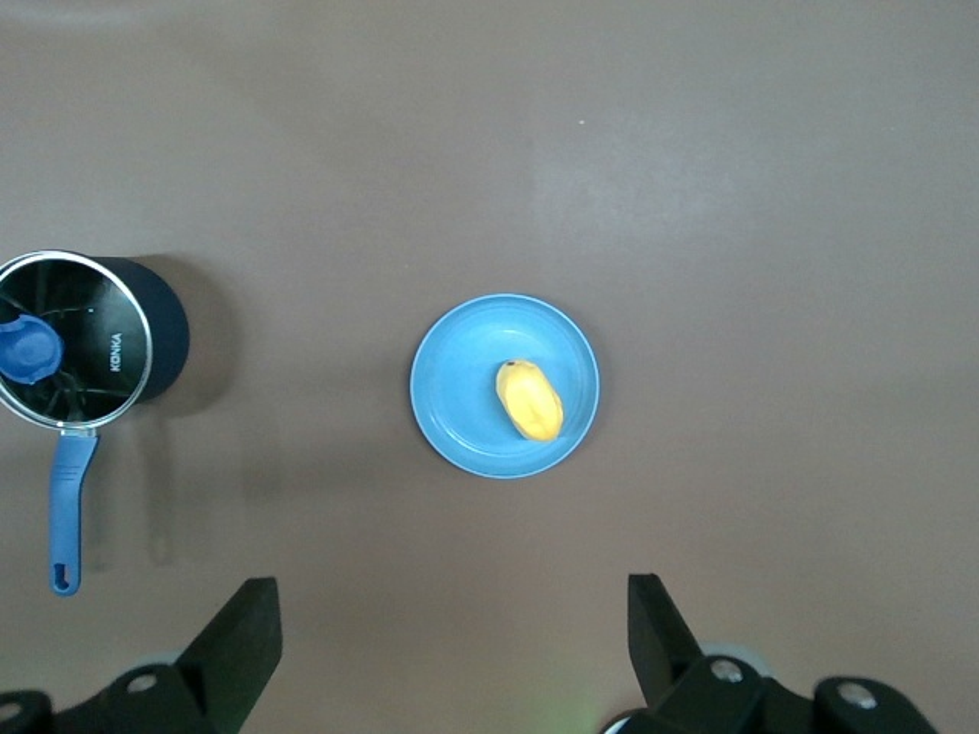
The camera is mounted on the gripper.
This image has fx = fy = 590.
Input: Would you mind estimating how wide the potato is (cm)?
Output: ~5.2 cm
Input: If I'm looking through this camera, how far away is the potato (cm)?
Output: ~59.1 cm
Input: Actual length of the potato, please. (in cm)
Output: ~9.0 cm
